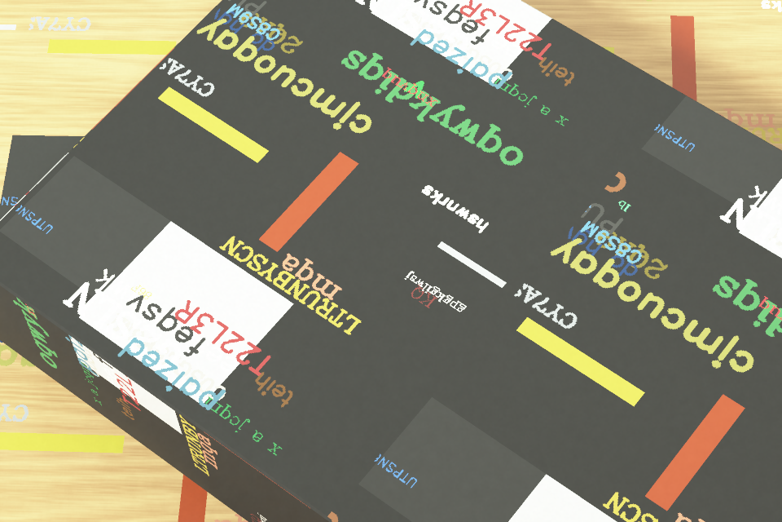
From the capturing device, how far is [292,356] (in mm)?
617

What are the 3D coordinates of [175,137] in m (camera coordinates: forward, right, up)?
(0.662, -0.073, 0.042)

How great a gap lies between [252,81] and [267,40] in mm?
18

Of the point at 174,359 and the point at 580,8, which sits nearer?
the point at 174,359

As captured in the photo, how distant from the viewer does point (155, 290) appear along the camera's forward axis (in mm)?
632

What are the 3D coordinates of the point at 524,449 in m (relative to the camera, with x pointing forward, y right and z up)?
(0.598, 0.041, -0.057)

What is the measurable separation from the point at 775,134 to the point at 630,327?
140 millimetres

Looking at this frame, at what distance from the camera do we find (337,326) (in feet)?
2.041

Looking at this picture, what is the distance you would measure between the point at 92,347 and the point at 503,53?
6.86 inches

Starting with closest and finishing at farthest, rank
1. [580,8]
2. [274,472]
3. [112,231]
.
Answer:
[274,472] → [112,231] → [580,8]

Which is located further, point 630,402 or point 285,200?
point 285,200

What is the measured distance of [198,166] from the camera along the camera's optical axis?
65.6 centimetres

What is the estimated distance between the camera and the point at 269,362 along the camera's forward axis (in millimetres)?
617

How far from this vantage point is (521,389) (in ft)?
1.995

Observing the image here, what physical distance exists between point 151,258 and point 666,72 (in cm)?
21.9

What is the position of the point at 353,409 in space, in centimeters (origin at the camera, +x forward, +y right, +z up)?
(60.7, -1.2, -4.6)

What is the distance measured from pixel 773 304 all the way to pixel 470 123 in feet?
0.390

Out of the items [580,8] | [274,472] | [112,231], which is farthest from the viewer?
[580,8]

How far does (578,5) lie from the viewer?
0.756 metres

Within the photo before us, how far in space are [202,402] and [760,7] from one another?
28.3 cm

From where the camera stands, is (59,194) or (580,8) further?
(580,8)

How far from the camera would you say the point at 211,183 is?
0.652 metres

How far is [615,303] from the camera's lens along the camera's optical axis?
0.622 m
